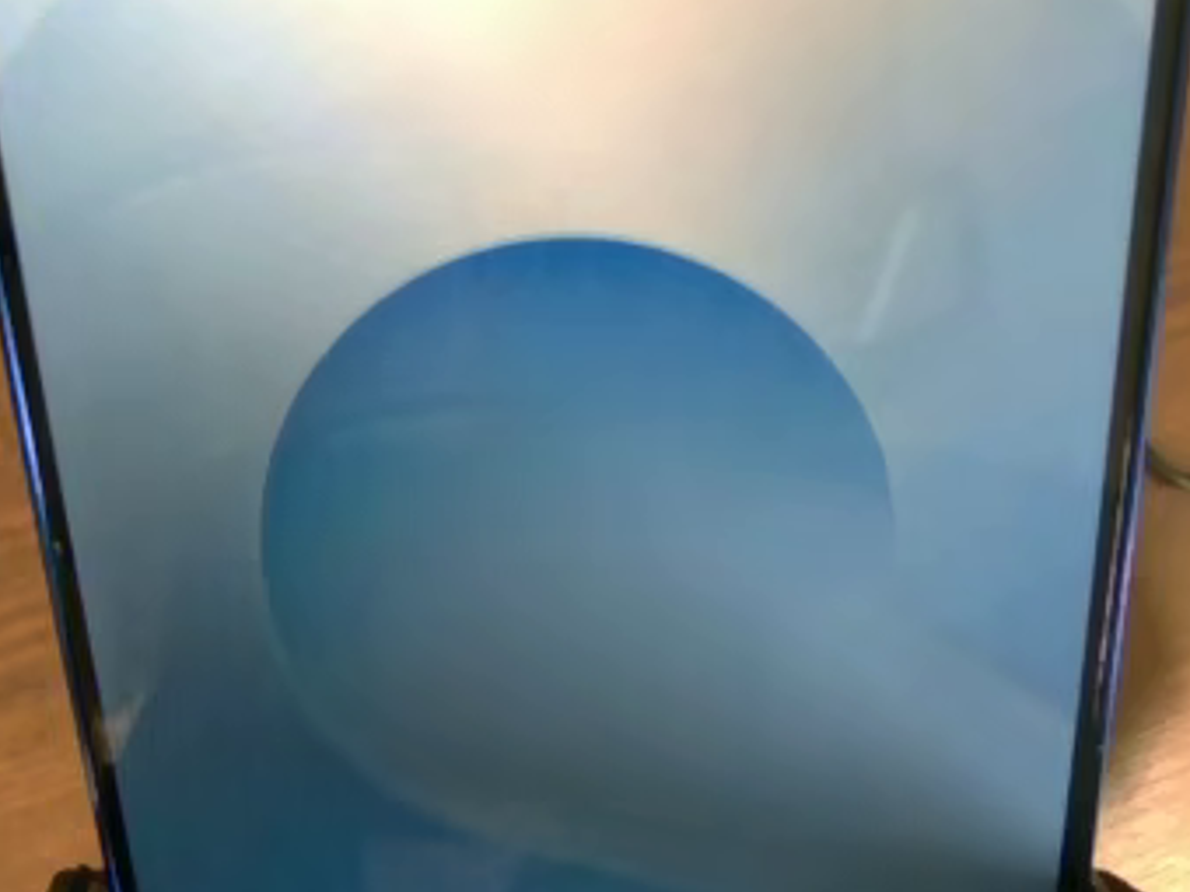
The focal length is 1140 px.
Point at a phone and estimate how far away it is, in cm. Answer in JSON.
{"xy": [579, 236], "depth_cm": 7.2}
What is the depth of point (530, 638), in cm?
8.0
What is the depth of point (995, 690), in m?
0.081
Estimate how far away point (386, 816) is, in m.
0.084
